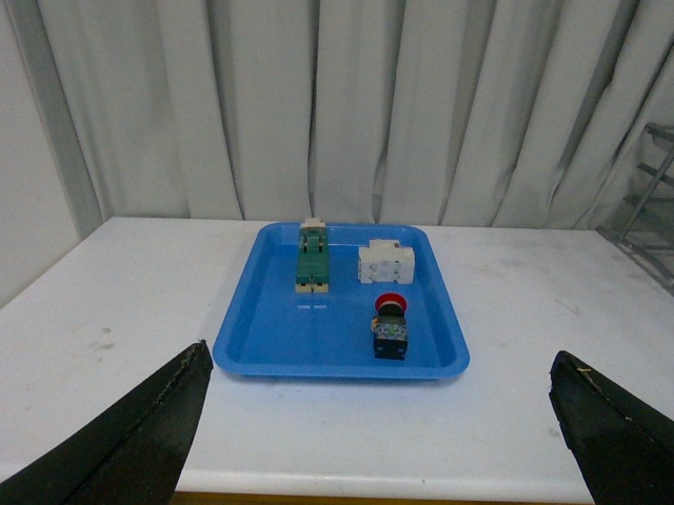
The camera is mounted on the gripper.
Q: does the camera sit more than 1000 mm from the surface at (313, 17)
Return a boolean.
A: false
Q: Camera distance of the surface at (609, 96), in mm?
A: around 602 mm
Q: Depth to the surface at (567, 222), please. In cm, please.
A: around 75.0 cm
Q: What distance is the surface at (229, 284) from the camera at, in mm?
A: around 593 mm
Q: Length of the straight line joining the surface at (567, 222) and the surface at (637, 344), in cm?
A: around 30.6 cm
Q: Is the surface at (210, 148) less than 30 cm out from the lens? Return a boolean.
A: false
